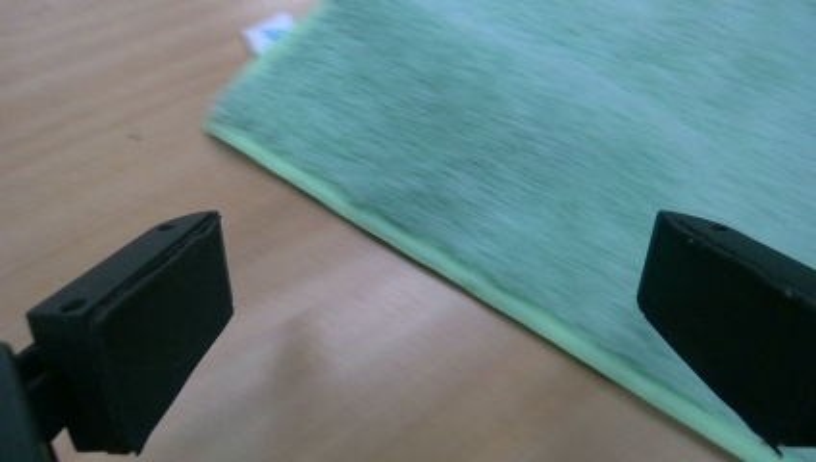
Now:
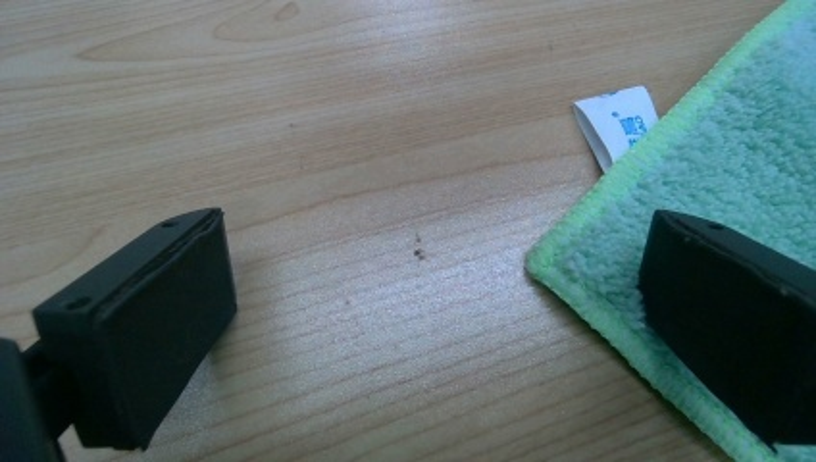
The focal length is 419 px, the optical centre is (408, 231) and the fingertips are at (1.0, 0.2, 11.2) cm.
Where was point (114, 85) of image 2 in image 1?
out of view
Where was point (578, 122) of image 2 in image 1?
[243, 40]
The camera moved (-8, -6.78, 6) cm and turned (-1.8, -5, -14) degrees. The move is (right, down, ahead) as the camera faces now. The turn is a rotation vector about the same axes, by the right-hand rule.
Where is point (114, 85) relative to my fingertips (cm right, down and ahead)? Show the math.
Match in image 1: out of view, so can't triangulate
Depth by eye ≈ 12.0 cm
Right of the camera = (x − centre x) × depth ÷ focal length = (114 − 408) × 12.0 ÷ 419 = -8.4 cm
Down from the camera = (y − centre y) × depth ÷ focal length = (85 − 231) × 12.0 ÷ 419 = -4.2 cm
Offset = (right, down, depth) − fingertips = (-8.4, -4.2, 12.0) − (1.0, 0.2, 11.2) = (-9.4, -4.4, 0.8) cm
Between the fingers? no
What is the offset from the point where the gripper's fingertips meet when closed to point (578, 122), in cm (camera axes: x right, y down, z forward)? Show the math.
Match in image 1: (243, 40)
Lens distortion: small
With the camera's turn undone = (243, 40) rotated by (1.8, 5, 14) degrees = (333, -1)
Disparity in x = 333 − 578 = -245 px
Pixels from centre = 333 − 408 = -75 px
Depth = (focal length × move right − pixels from centre × move ahead) ÷ disparity = (419 × (-8) − (-75) × 6) ÷ (-245) = (-3352 − (-450)) ÷ (-245) = -2902 ÷ (-245) = 11.8 cm
Right of the camera = (x − centre x) × depth ÷ focal length = (578 − 408) × 11.8 ÷ 419 = 4.8 cm
Down from the camera = (y − centre y) × depth ÷ focal length = (122 − 231) × 11.8 ÷ 419 = -3.1 cm
Offset = (right, down, depth) − fingertips = (4.8, -3.1, 11.8) − (1.0, 0.2, 11.2) = (3.8, -3.3, 0.6) cm
Between the fingers? no
